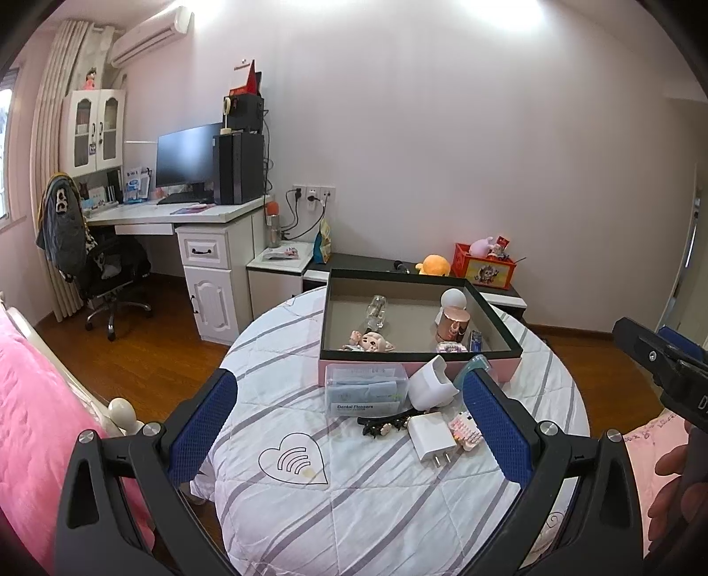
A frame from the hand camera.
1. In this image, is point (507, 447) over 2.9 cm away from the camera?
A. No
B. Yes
B
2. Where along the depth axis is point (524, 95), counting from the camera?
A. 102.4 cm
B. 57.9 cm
A
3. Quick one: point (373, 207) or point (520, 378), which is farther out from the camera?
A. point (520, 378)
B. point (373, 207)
B
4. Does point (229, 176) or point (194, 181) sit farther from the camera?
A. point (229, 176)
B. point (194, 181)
B
